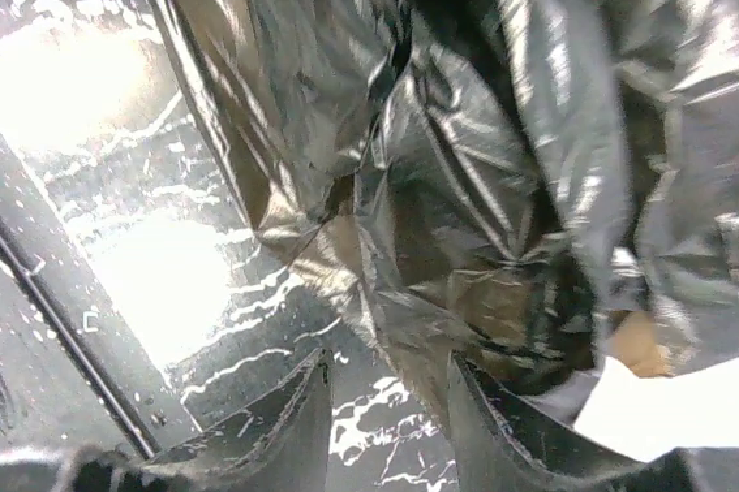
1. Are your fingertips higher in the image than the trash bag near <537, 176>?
nope
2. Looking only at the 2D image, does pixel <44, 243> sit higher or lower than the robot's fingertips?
higher
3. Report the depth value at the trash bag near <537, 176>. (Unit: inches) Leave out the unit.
3.8
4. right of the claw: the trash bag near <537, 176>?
yep
